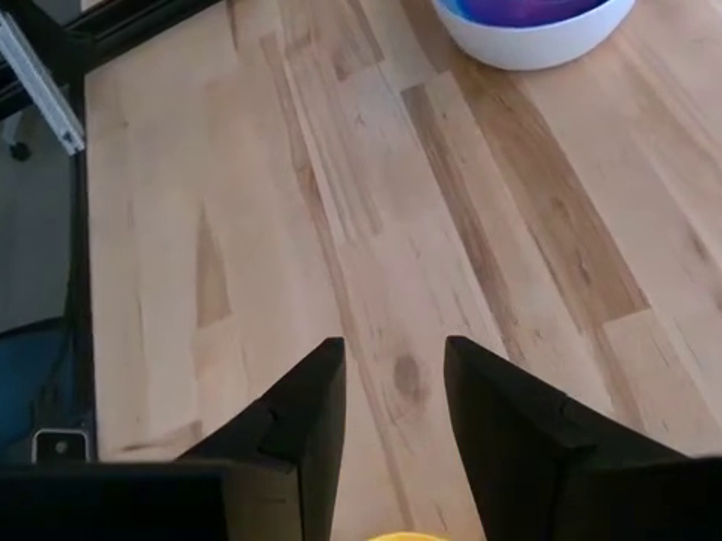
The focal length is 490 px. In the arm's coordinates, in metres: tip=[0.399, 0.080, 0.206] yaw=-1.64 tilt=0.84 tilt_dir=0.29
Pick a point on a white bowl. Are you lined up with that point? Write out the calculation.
White bowl: pixel (537, 47)
Going straight down, the gripper lands at: (507, 437)
Offset right in the image ≈ 0.055 m
Offset up in the image ≈ 0.248 m
Image right, in the arm's axes = (cos(yaw), sin(yaw)) = (cos(-1.64), sin(-1.64)) = (-0.069, -0.998)
Image up, in the arm's axes = (-sin(yaw), cos(yaw)) = (0.998, -0.069)
Move = offset right × image right + offset up × image up = 0.055 × (-0.069, -0.998) + 0.248 × (0.998, -0.069) = (0.244, -0.072) m
Goal = tip + move = (0.399, 0.080) + (0.244, -0.072) = (0.643, 0.008) m
Distance to move = √(0.244² + (-0.072)²) = 0.254 m
Lined up (within 0.02 m)? 0.254 ≥ 0.02, so no
